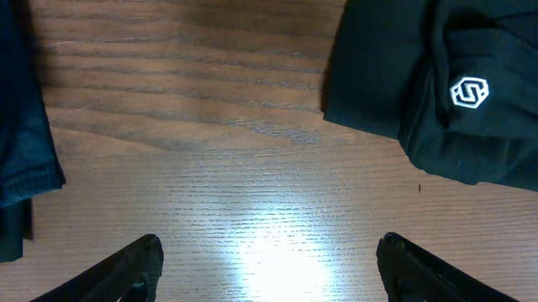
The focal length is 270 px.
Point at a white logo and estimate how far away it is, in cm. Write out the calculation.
Pixel: (469, 91)
Edge pixels: (469, 77), (469, 107)
Apparent span = 107 - 77 = 30 px
Physical span: about 1.6 cm
Depth = focal length * physical span / apparent span = 270 * 1.6 / 30 = 14.4 cm
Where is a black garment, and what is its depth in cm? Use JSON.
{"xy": [417, 45], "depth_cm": 17.3}
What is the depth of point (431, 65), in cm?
16.2
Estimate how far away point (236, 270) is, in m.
0.204
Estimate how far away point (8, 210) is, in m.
0.171
